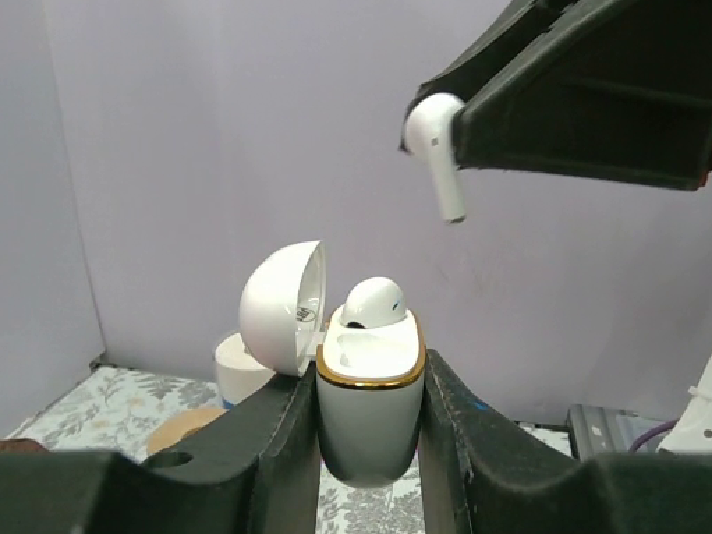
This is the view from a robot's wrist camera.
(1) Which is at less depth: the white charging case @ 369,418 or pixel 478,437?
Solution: Looks like pixel 478,437.
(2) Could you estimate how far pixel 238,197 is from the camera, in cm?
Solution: Approximately 76.3cm.
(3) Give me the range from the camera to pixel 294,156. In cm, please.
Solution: I'd estimate 72.3cm.
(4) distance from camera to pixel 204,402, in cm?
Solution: Maybe 78.5cm.
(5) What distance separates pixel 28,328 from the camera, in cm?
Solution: Approximately 76.0cm.
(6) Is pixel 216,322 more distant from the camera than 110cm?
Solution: No.
